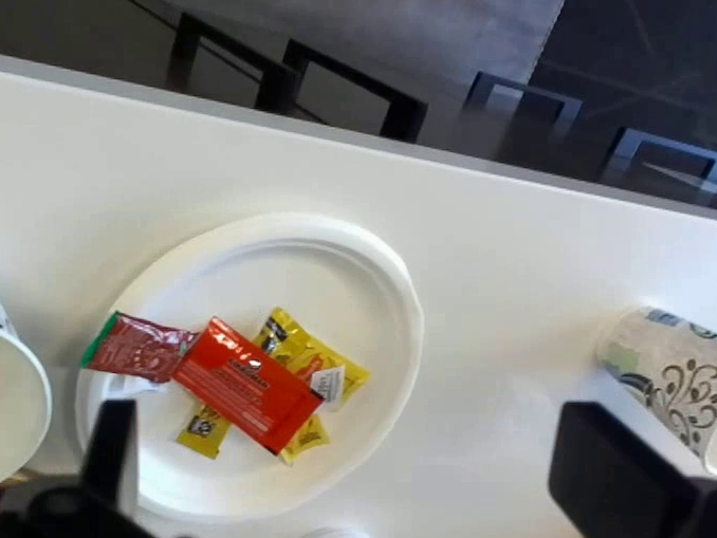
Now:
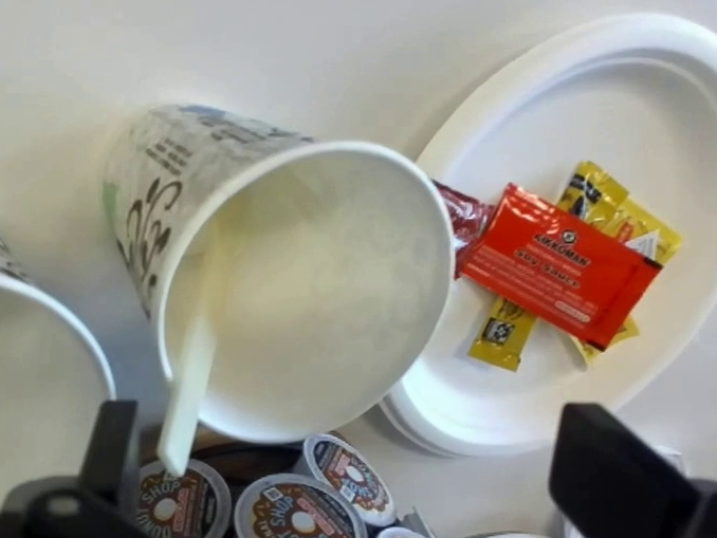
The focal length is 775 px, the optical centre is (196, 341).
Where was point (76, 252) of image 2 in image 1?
out of view
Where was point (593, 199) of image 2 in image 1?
[282, 338]
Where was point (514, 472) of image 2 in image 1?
[227, 537]
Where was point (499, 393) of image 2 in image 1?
[205, 474]
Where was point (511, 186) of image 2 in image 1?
[215, 319]
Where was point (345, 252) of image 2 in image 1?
[10, 370]
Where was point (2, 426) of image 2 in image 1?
out of view
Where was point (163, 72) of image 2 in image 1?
out of view
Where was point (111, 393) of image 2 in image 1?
out of view
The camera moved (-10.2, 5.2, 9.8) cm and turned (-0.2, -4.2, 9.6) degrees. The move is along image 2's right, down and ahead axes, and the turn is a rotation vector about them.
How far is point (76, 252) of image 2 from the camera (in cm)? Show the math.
In image 1: out of view, so can't triangulate
Depth ≈ 29.6 cm
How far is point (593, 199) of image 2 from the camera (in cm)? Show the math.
In image 1: (282, 338)
Lens distortion: small
Corrected for the turn = (282, 338) rotated by (0.2, 4.2, -9.6) degrees = (338, 316)
Shift in x = 338 - 593 = -255 px
Pixels from centre = 338 - 196 = 142 px
Depth = (focal length · move right - pixels from centre · move ahead) / shift = (775 · (-10.2) - 142 · 9.8) / (-255) = (-7905 - 1391.6) / (-255) = -9296.6 / (-255) = 36.5 cm
